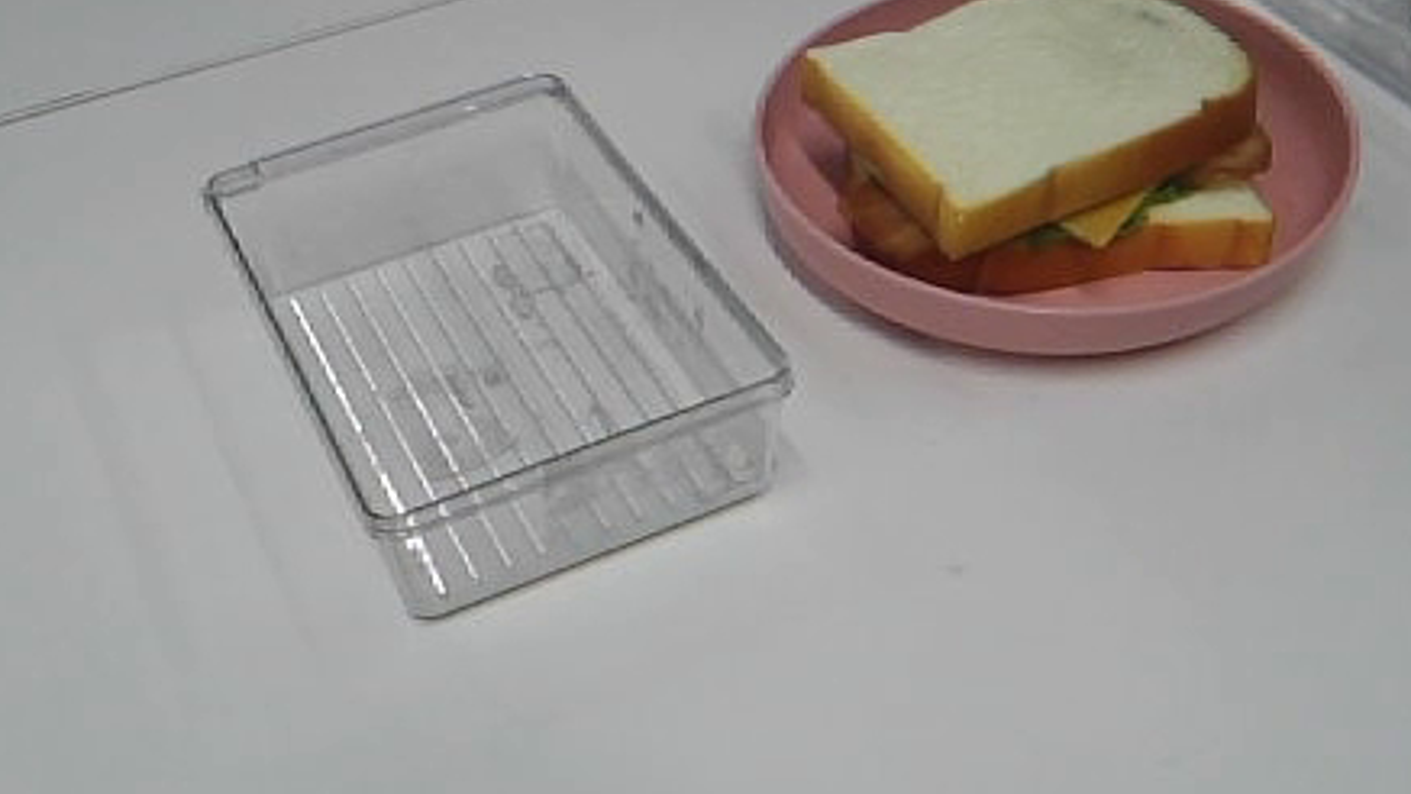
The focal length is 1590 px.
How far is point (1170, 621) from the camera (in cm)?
45.8
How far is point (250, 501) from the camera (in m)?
0.513
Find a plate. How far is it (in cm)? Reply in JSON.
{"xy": [1163, 305], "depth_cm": 50.7}
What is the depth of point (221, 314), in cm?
57.7
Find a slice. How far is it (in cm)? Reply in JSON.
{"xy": [1021, 111], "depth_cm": 53.1}
